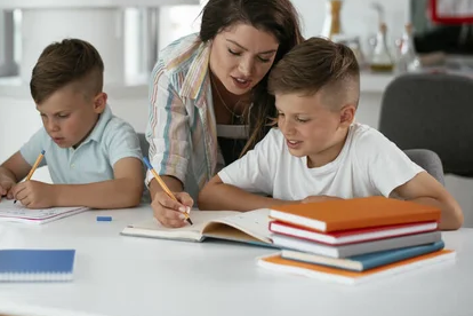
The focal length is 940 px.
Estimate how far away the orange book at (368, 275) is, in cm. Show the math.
Opposite edges: (258, 265), (455, 257)
True span ≈ 29.6 cm
Apparent span = sqrt((455 - 258)^2 + (265 - 257)^2) = 197 px
Depth = focal length * true span / apparent span = 940 * 29.6 / 197 = 141.2 cm
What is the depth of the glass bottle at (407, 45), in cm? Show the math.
Opposite edges: (406, 23), (415, 70)
True span ≈ 22.1 cm
Apparent span = sqrt((415 - 406)^2 + (70 - 23)^2) = 48 px
Depth = focal length * true span / apparent span = 940 * 22.1 / 48 = 432.8 cm
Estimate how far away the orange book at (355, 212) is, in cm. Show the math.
Opposite edges: (272, 218), (440, 209)
True span ≈ 25.8 cm
Apparent span = sqrt((440 - 272)^2 + (218 - 209)^2) = 168 px
Depth = focal length * true span / apparent span = 940 * 25.8 / 168 = 144.4 cm
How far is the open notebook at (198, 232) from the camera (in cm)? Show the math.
Opposite edges: (119, 233), (270, 233)
True span ≈ 26.4 cm
Apparent span = 270 - 119 = 151 px
Depth = focal length * true span / apparent span = 940 * 26.4 / 151 = 164.3 cm
